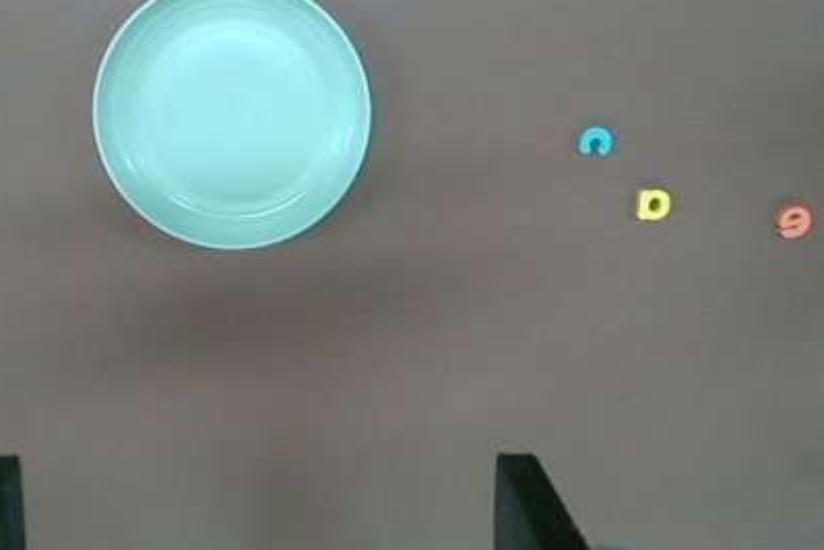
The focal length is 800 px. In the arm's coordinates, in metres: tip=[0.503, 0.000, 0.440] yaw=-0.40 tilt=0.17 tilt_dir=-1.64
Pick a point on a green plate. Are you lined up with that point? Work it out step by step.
Green plate: at (234, 112)
Where the gripper would land: (264, 108)
Offset right in the picture ≈ -0.022 m
Offset up in the picture ≈ -0.003 m
Picture right, in the arm's axes = (cos(yaw), sin(yaw)) = (cos(-0.40), sin(-0.40)) = (0.921, -0.389)
Picture up, in the arm's axes = (-sin(yaw), cos(yaw)) = (0.389, 0.921)
Move = offset right × picture right + offset up × picture up = -0.022 × (0.921, -0.389) + (-0.003) × (0.389, 0.921) = (-0.021, 0.006) m
Goal = tip + move = (0.503, 0.000) + (-0.021, 0.006) = (0.482, 0.006) m
Length of the move = √((-0.021)² + 0.006²) = 0.022 m
Lined up (within 0.02 m)? 0.022 ≥ 0.02, so no
